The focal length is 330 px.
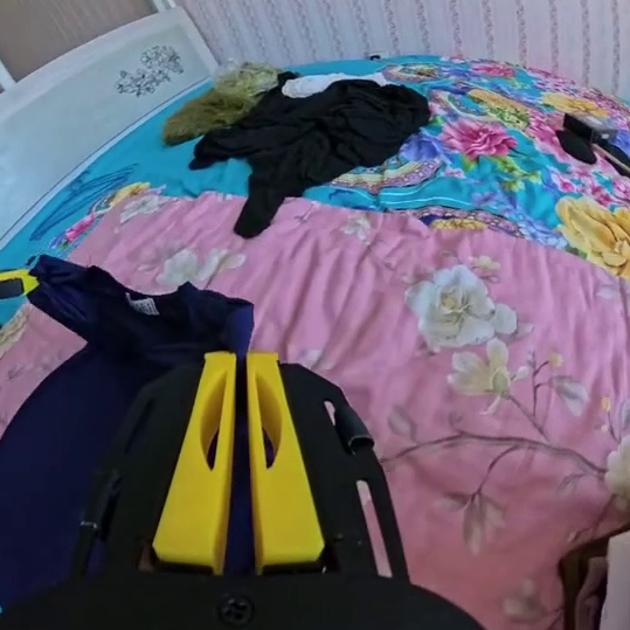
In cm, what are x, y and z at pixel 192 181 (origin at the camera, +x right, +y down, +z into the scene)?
(-26.2, -30.8, 68.1)

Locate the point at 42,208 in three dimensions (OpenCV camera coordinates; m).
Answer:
(-0.931, -0.418, 0.872)

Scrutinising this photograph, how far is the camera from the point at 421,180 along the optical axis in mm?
534

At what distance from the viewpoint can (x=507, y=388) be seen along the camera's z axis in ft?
0.93

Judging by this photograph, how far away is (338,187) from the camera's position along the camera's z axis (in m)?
0.54

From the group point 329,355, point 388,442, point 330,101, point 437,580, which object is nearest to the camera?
point 437,580

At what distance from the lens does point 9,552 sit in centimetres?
22.1

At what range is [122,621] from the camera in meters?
0.03

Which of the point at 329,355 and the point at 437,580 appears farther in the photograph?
the point at 329,355

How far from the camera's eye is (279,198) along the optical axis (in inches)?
21.04

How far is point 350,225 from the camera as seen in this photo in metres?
0.47

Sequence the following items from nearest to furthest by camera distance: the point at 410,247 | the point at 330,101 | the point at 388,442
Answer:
the point at 388,442 < the point at 410,247 < the point at 330,101

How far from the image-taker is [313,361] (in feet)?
1.13

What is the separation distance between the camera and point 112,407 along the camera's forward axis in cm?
34.1

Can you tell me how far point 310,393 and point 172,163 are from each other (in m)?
0.92

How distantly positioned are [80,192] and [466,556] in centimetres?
129.1

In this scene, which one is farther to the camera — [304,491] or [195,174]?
[195,174]

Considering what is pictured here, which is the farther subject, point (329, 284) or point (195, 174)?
point (195, 174)

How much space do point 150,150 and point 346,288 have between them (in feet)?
3.14

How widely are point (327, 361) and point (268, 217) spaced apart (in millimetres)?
268

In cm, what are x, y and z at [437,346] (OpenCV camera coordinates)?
(12.4, 2.9, 32.5)

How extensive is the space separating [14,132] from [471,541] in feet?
4.84

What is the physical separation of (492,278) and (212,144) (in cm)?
67.2
